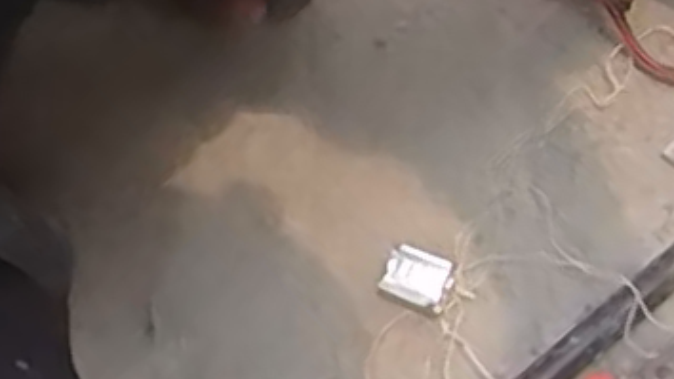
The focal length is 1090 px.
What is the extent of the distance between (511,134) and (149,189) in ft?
0.68

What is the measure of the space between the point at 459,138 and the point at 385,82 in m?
0.06

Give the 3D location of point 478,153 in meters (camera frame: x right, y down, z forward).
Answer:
(0.081, -0.021, 0.615)

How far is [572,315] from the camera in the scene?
0.58 m

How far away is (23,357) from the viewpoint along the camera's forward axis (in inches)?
16.06

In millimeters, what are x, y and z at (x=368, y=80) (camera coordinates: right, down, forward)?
(19, -63, 633)

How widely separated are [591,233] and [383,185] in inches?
4.69

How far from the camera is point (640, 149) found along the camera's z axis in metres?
0.60

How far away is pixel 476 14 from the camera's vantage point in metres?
0.64

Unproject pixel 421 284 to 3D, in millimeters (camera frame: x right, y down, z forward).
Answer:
(45, 50, 576)

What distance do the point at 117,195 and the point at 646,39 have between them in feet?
1.04

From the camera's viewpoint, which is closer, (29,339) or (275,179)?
(29,339)

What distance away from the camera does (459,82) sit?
62.7cm

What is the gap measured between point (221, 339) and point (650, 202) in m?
0.25

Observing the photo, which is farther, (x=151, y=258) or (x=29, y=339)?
(x=151, y=258)

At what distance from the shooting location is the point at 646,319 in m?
0.56

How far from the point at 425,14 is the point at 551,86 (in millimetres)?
86

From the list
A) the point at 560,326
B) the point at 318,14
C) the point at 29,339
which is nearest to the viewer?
the point at 29,339

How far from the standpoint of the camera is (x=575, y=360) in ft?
1.82

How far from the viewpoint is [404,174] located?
61.6 centimetres

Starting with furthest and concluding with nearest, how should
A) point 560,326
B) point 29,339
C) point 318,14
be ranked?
point 318,14, point 560,326, point 29,339

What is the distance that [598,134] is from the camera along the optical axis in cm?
61.2
